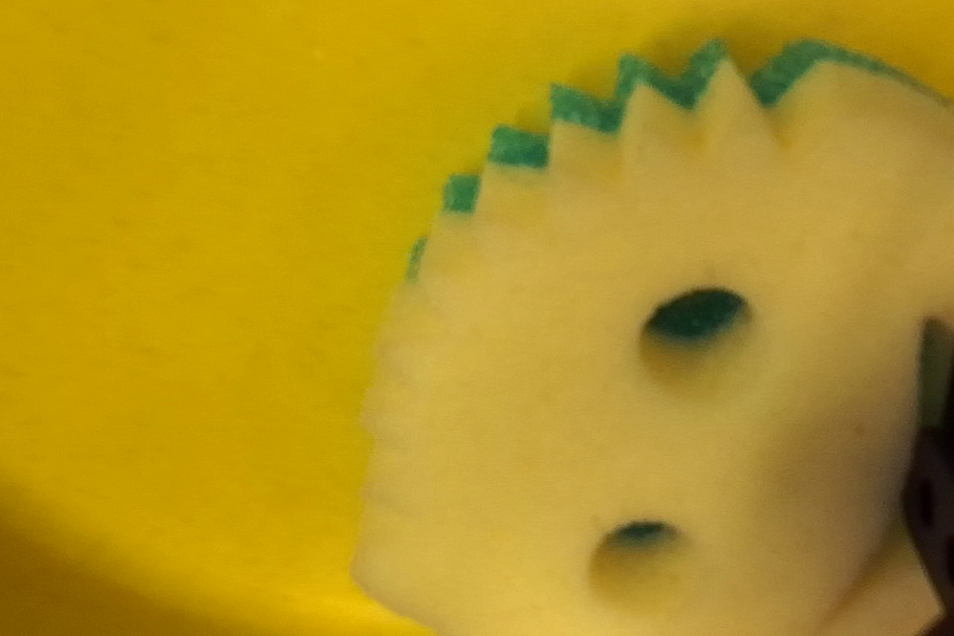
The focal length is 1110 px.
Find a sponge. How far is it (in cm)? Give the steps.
Pixel: (643, 416)
Edges: (430, 233), (897, 514)
Apparent size = √((897 − 430)² + (514 − 233)²) = 545 px
True size ≈ 7.3 cm
Depth = focal length × true size ÷ apparent size = 1110 × 7.3 ÷ 545 = 14.9 cm
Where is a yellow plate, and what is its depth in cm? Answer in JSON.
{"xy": [28, 133], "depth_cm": 15.0}
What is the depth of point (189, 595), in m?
0.19
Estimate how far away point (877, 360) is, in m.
0.14
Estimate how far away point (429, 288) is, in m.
0.14
